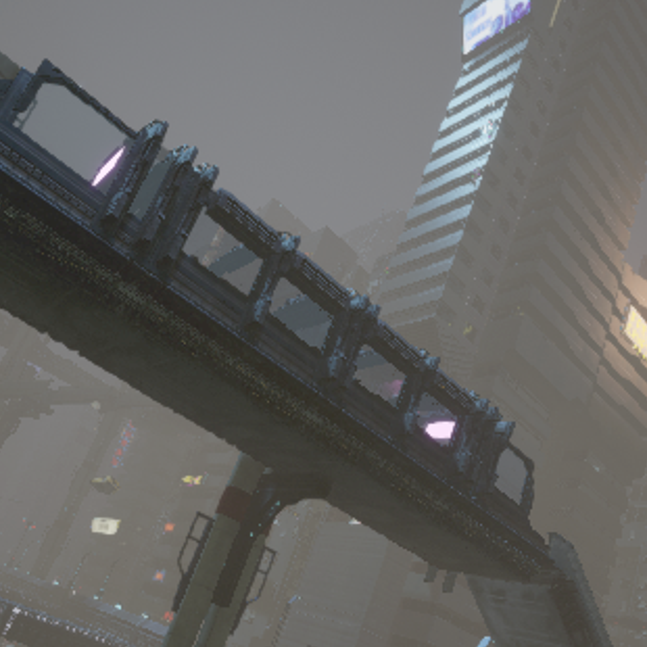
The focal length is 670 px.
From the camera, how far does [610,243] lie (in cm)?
7092

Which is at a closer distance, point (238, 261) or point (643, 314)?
point (238, 261)

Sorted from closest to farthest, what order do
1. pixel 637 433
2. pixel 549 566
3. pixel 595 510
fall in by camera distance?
pixel 549 566
pixel 595 510
pixel 637 433

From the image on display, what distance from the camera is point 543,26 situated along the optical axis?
252 ft

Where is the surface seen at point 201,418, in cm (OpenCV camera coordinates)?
(-389, 309, 2077)

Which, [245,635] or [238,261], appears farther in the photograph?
[245,635]

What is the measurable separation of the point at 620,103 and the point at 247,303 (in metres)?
69.9

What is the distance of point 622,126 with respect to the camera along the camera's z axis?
76.9 m

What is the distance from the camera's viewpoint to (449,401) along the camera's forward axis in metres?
21.9

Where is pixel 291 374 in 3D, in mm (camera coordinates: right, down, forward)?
(-894, 1469, 17832)

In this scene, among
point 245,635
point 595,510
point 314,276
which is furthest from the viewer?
point 595,510

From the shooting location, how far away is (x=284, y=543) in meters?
62.3

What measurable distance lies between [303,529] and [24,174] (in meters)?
52.6

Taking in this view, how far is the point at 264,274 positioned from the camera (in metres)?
18.4

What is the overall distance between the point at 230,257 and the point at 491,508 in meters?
12.2

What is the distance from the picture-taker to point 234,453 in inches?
2928

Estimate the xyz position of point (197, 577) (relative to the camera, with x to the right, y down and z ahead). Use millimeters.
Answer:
(-4317, 8636, 21299)

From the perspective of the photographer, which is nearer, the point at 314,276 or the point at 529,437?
the point at 314,276

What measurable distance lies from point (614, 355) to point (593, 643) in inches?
1926

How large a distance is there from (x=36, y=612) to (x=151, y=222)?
3070 centimetres

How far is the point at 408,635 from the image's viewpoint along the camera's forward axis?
155 feet

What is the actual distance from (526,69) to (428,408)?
5737 centimetres

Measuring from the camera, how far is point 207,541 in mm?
22000
